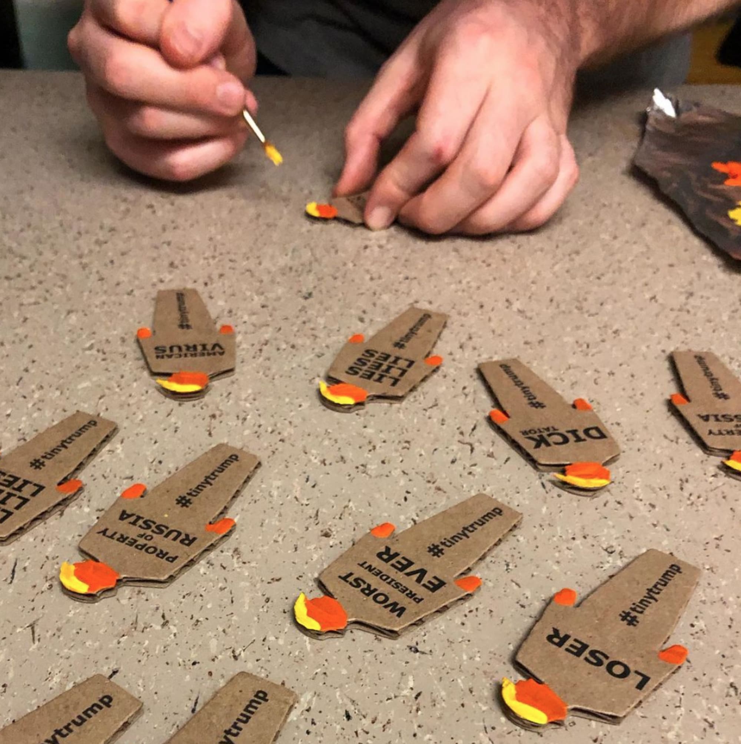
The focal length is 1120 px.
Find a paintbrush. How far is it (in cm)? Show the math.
Position in the image: (262, 139)
Edge pixels: (243, 110), (280, 163)
Size in pixels = √((280 − 243)² + (163 − 110)²) = 65 px
True size ≈ 3.8 cm
Depth = focal length × true size / size in pixels = 1120 × 3.8 / 65 = 65.5 cm
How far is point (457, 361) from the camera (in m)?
0.542
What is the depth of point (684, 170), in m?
0.695
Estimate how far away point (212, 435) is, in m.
0.489
